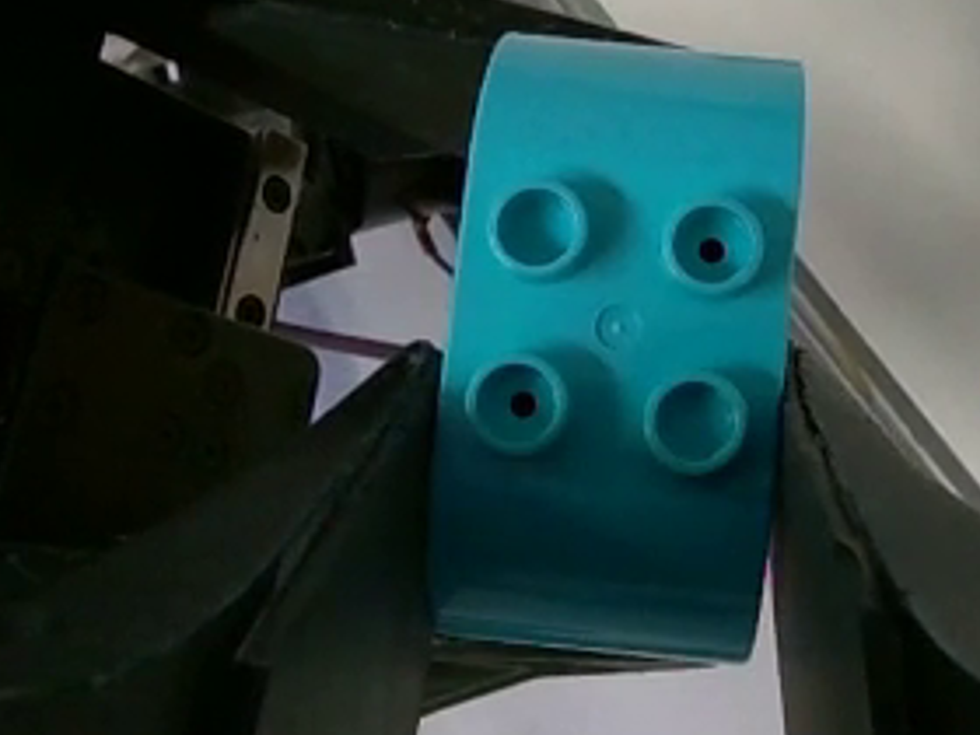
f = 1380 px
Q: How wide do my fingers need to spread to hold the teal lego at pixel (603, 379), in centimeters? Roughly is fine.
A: Maybe 3 cm.
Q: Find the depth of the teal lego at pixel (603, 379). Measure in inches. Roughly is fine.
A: That's 5 in.
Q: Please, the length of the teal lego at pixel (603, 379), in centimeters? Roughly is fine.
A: Around 6 cm, longest side.
